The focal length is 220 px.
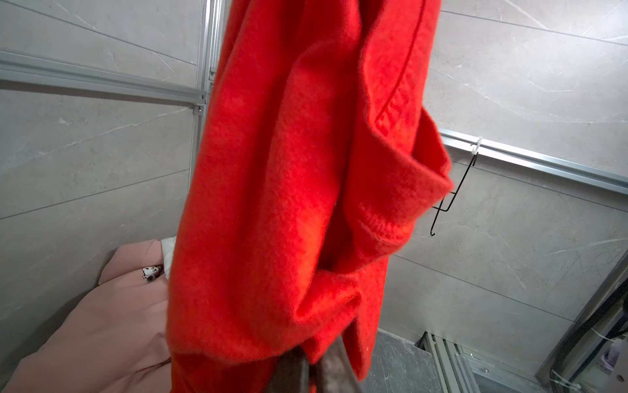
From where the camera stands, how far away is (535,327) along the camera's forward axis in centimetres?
52.8

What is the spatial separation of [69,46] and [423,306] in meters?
0.869

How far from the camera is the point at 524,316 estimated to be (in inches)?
20.81

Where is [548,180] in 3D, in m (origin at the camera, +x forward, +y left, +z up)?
(0.455, -0.487, 0.012)

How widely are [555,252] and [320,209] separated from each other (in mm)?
683

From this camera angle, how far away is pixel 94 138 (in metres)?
0.400

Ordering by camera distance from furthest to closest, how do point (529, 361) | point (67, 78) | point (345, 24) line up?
point (529, 361) > point (67, 78) > point (345, 24)

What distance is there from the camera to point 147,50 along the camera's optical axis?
440 mm

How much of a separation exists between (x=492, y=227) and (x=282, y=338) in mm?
607

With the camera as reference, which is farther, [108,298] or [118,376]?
[108,298]

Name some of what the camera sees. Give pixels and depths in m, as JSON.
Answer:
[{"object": "pale pink garment", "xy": [102, 322], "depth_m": 0.362}]

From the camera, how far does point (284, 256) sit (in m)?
0.064

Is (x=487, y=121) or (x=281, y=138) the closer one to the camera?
(x=281, y=138)

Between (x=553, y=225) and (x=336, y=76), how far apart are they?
2.162 ft

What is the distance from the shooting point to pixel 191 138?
62.8 centimetres

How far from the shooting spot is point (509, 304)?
53.1 cm

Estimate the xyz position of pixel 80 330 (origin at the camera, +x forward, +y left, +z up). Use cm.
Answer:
(34.6, 36.8, -21.2)

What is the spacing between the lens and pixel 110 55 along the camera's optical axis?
0.384 m
